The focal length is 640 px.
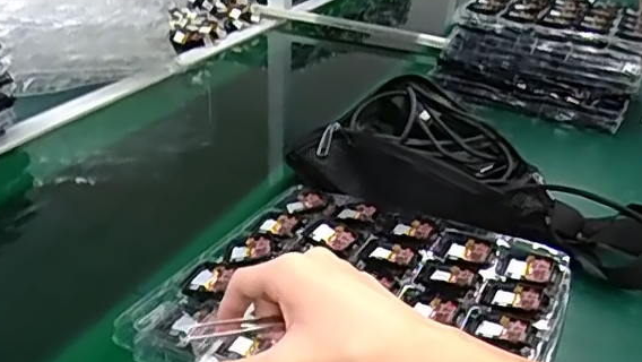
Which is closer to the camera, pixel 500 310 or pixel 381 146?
pixel 500 310

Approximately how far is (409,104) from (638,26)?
18.15 inches

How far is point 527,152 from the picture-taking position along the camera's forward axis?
0.937m

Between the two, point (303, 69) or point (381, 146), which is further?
point (303, 69)

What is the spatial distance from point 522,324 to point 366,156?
0.237 meters

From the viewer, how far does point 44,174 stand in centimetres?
102.4

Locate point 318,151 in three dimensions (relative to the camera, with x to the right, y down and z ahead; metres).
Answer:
(-0.002, -0.031, 0.686)

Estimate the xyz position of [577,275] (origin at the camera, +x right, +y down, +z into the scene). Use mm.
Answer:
(233, 86, 570)

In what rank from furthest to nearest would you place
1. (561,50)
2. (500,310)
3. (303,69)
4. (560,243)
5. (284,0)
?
1. (303,69)
2. (284,0)
3. (561,50)
4. (560,243)
5. (500,310)

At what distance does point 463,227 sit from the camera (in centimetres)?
58.5

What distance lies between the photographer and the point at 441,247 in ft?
1.920

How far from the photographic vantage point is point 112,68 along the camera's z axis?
3.204 ft

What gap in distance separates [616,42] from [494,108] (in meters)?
0.187

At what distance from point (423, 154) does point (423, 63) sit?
27.41 inches

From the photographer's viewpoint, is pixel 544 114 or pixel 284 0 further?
pixel 284 0

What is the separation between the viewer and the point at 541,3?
3.261 feet

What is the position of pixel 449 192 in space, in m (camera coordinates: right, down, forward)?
(0.121, 0.011, 0.600)

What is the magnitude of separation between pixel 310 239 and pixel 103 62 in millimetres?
559

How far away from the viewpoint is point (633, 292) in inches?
21.83

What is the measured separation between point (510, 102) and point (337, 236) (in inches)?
19.18

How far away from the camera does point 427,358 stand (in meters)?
0.345

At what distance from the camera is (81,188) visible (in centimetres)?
98.0

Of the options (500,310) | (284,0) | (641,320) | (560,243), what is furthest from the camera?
(284,0)
